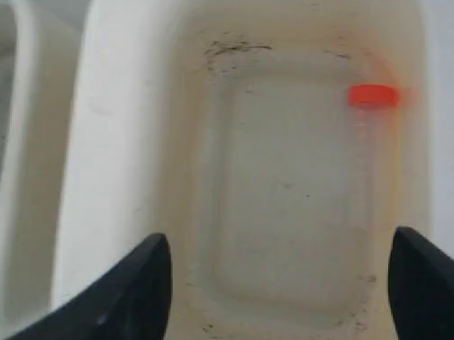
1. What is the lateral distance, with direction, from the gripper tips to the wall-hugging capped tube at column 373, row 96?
Right by 7.0 cm
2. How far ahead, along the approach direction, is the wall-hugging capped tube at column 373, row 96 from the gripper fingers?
20.8 cm
